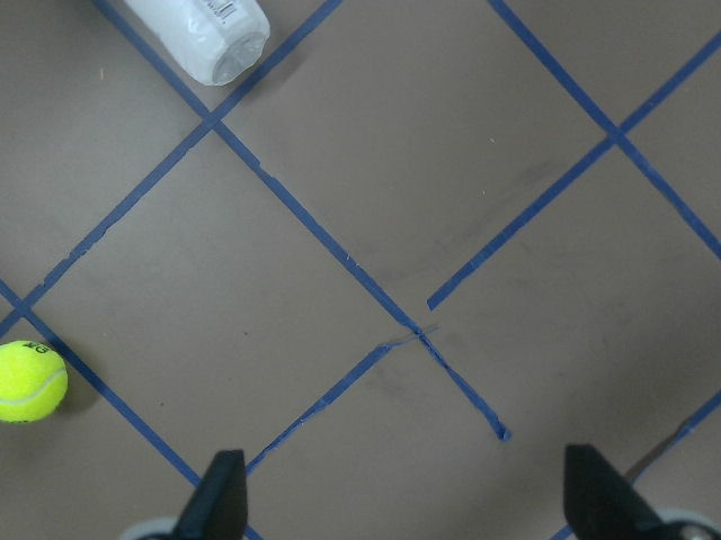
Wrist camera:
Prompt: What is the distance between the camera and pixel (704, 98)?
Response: ~0.440 m.

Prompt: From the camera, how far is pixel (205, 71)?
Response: ~0.391 m.

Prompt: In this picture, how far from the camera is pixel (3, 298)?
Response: ~0.465 m.

